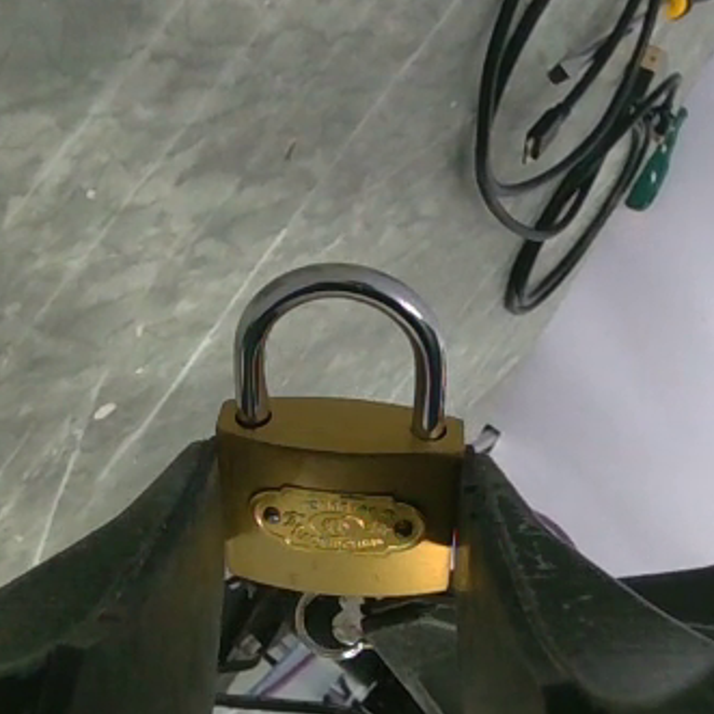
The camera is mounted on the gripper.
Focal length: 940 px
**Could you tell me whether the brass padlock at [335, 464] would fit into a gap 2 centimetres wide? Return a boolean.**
False

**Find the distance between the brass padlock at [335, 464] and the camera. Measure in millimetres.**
134 millimetres.

